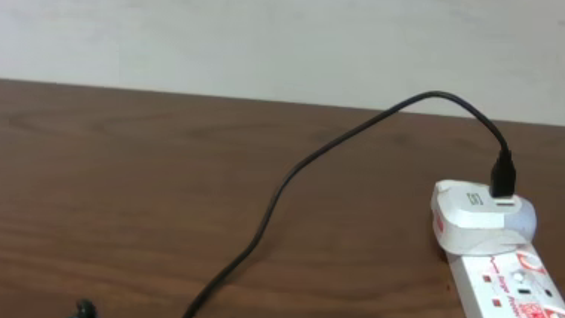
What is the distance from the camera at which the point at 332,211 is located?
41.6 centimetres

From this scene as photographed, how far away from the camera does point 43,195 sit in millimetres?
432

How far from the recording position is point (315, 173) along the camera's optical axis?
472 mm

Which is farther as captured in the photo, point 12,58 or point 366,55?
point 12,58

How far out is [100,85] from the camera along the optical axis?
2.096ft

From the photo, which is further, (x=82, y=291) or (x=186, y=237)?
(x=186, y=237)

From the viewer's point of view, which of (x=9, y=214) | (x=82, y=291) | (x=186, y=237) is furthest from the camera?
(x=9, y=214)

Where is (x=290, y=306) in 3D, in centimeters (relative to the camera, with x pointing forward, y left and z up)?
(32.0, -0.6, -9.9)

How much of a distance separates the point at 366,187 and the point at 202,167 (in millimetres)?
158

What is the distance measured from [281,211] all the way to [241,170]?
3.10 inches

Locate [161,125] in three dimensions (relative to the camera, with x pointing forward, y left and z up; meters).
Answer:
(0.558, 0.133, 0.037)

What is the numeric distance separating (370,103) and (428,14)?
129 millimetres

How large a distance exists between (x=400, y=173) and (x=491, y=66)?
0.707 ft

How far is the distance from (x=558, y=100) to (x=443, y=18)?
0.19m

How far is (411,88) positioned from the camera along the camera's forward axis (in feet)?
1.97

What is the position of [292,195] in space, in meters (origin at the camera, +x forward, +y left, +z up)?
(0.436, -0.010, -0.033)

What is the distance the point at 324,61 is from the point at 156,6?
8.06 inches

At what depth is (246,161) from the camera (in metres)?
0.49

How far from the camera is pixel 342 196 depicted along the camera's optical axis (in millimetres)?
435

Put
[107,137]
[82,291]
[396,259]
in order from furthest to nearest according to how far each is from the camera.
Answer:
[107,137] → [396,259] → [82,291]

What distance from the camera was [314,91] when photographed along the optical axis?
2.018ft

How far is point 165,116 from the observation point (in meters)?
0.58

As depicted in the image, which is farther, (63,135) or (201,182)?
(63,135)
